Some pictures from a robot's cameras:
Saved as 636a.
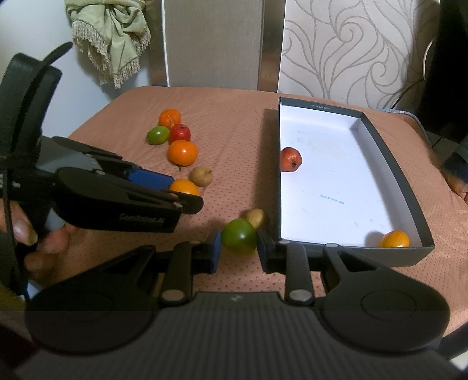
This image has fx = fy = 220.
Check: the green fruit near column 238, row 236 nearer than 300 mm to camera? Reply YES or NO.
YES
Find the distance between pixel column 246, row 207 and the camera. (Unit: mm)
237
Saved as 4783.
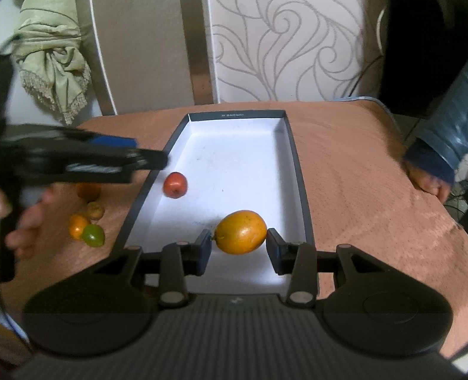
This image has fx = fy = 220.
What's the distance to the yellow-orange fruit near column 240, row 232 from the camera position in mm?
137
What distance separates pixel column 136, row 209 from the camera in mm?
217
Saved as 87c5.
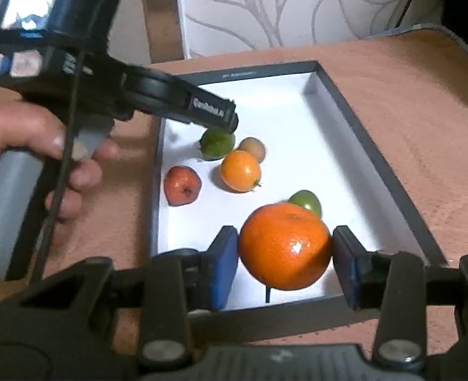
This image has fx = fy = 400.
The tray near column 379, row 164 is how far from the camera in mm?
299
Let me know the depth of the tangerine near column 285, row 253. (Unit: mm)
133
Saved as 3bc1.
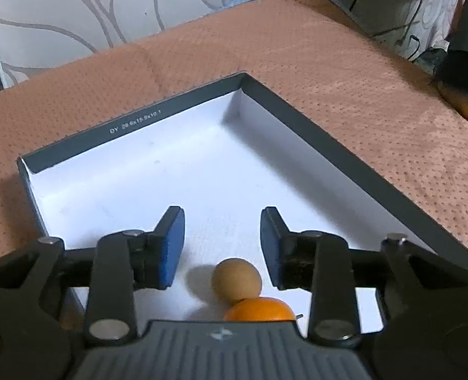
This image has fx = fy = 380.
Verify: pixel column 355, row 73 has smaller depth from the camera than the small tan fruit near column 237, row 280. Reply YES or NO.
NO
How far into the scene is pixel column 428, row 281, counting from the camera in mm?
83
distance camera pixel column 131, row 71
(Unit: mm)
339
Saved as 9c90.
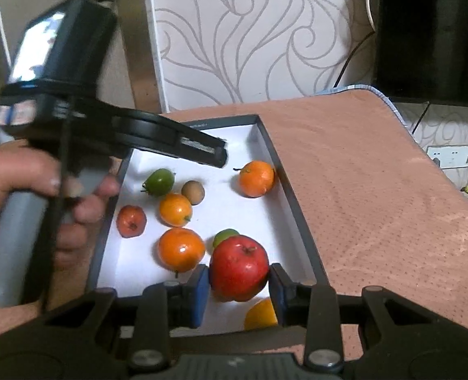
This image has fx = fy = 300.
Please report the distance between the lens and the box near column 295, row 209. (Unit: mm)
261
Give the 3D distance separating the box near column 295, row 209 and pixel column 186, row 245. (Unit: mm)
99
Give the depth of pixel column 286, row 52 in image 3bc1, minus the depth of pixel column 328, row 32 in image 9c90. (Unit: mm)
-194
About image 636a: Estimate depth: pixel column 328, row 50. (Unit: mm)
511
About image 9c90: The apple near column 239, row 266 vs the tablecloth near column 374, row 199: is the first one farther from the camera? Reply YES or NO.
NO
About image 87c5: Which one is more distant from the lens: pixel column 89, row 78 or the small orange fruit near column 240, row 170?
small orange fruit near column 240, row 170
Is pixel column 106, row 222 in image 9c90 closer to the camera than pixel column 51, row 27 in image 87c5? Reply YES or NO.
NO
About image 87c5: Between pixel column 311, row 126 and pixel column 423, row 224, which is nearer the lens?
pixel column 423, row 224
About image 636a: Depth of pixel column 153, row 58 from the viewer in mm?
548
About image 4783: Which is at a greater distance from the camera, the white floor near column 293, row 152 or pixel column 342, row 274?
white floor near column 293, row 152
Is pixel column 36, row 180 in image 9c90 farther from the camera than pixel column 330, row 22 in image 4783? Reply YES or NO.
NO
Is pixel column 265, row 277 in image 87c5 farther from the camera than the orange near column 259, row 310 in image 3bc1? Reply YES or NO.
NO
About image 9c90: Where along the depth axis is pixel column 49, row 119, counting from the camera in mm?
123
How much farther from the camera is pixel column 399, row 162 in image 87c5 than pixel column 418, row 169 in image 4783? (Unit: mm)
108
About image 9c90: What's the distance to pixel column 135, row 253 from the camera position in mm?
273
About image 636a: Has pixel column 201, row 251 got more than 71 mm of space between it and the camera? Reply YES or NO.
YES
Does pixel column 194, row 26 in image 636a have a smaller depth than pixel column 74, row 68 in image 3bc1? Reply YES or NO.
NO
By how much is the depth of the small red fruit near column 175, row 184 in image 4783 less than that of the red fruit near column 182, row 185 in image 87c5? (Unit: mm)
56
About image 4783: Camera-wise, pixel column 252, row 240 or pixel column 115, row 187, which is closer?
pixel column 252, row 240
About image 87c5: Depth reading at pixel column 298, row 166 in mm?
360
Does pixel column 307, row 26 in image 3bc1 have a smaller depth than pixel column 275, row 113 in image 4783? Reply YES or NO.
NO
